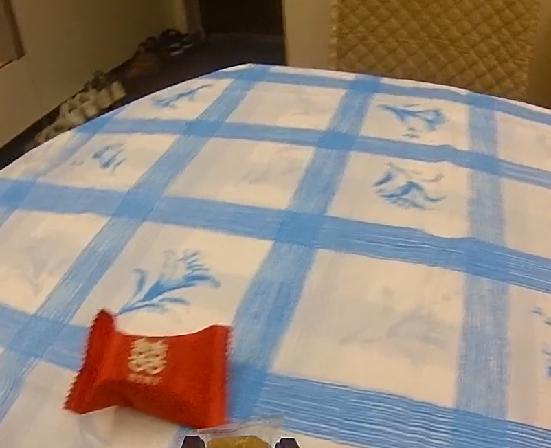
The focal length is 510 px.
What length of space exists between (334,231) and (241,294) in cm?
7.3

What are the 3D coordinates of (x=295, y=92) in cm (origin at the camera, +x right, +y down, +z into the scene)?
(2.0, -12.5, 47.7)

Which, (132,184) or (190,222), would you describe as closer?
(190,222)

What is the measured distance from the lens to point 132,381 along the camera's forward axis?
198 mm

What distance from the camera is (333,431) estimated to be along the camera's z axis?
0.661 ft

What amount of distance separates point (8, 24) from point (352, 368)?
2192mm

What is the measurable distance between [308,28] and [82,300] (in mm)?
1196

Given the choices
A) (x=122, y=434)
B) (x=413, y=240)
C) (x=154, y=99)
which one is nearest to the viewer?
(x=122, y=434)

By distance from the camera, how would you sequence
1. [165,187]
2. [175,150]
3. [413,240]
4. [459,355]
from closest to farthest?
[459,355] → [413,240] → [165,187] → [175,150]

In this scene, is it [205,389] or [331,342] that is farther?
[331,342]

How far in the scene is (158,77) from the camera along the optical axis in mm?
2637

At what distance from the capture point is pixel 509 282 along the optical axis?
0.27m

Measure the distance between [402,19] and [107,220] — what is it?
88.2 centimetres

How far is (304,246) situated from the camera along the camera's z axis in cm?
29.8

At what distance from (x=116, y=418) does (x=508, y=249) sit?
0.782 feet

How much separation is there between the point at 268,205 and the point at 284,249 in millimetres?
46

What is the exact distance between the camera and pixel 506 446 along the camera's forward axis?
7.43 inches

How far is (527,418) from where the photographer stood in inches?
7.82

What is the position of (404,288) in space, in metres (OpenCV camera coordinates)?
(0.069, 0.033, 0.267)

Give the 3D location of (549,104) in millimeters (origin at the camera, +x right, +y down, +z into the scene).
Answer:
(693, -333, 1164)

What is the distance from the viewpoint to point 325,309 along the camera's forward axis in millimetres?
258

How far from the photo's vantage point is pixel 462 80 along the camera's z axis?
102.1cm

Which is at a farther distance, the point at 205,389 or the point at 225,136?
the point at 225,136
